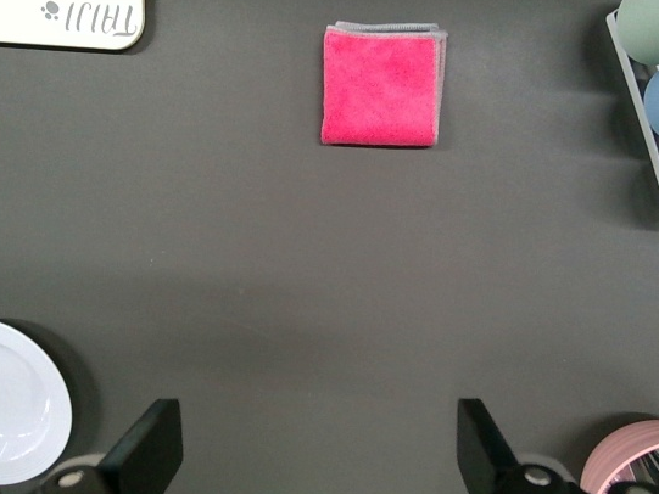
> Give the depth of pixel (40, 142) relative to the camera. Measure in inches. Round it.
21 inches.
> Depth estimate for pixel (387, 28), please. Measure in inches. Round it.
19 inches.
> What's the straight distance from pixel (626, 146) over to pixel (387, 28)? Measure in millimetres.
277 millimetres.
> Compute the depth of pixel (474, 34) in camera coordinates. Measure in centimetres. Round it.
48 centimetres.
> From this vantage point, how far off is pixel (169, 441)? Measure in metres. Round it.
0.15 metres.
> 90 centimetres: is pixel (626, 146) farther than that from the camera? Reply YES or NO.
NO.
